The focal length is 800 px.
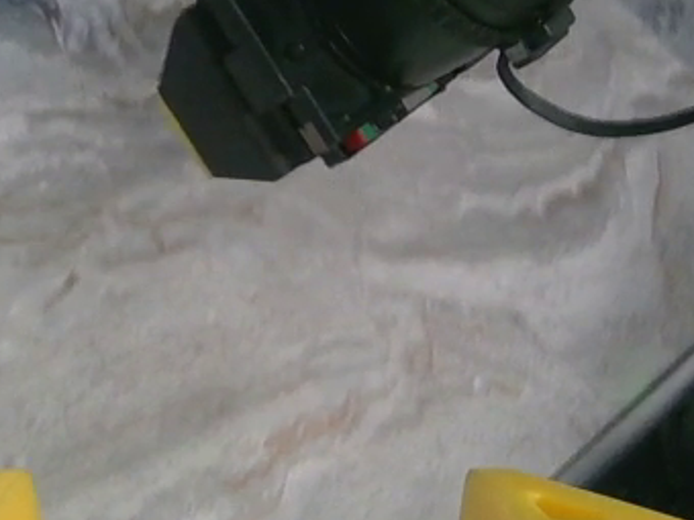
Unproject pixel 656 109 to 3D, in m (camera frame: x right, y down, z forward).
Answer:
(0.206, -0.102, 0.564)

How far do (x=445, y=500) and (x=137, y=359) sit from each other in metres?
0.15

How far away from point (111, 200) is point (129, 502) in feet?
0.47

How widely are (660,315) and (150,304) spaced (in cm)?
28.9

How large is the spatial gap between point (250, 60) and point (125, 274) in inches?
7.21

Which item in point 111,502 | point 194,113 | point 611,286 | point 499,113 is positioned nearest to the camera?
point 194,113

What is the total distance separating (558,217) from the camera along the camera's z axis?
485mm

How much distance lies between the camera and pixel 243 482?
0.35 meters

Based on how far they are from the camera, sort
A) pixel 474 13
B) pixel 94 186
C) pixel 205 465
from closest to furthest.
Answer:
pixel 474 13 < pixel 205 465 < pixel 94 186

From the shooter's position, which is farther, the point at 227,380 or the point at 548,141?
the point at 548,141

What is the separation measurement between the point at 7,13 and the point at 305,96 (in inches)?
10.79

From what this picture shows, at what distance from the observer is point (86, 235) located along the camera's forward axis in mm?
368

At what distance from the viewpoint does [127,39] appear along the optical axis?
1.408 ft

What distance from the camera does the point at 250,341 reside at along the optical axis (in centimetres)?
37.6

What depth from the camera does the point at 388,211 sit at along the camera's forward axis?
0.44 meters

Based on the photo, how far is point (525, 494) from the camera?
85mm

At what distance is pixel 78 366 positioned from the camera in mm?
340

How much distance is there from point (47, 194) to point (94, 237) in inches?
1.25

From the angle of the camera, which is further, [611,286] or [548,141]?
[548,141]

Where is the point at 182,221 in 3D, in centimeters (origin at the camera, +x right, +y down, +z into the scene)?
(-8.2, -1.9, 39.1)

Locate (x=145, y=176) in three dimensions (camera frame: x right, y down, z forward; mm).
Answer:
(-102, -42, 395)

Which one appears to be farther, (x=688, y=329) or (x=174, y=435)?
(x=688, y=329)

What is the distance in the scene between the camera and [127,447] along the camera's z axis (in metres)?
0.33
